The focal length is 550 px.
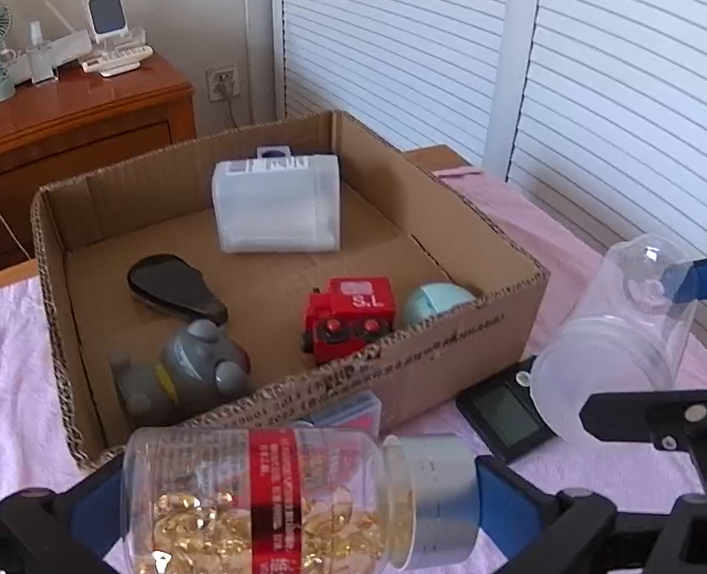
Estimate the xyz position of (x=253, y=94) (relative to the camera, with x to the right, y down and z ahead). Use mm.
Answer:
(-252, -508, 1371)

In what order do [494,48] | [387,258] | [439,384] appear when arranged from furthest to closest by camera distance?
[494,48], [387,258], [439,384]

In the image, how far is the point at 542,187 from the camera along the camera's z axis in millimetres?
703

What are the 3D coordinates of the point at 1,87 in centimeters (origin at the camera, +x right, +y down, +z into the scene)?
(-64.8, -39.4, 83.8)

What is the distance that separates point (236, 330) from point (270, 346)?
0.025 metres

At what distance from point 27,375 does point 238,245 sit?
17.0cm

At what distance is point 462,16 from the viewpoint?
743 mm

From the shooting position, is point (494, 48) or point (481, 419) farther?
point (494, 48)

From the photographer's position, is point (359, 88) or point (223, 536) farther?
point (359, 88)

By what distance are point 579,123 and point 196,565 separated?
0.645m

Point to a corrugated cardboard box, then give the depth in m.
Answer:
[463,344], 0.277 m

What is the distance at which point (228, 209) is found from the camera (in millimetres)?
356

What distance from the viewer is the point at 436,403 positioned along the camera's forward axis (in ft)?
0.989

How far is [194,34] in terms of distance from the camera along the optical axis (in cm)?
119.6

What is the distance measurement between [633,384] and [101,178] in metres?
0.360

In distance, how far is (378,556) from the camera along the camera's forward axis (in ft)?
0.386

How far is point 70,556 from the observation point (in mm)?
66

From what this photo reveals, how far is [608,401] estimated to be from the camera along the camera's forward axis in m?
0.165
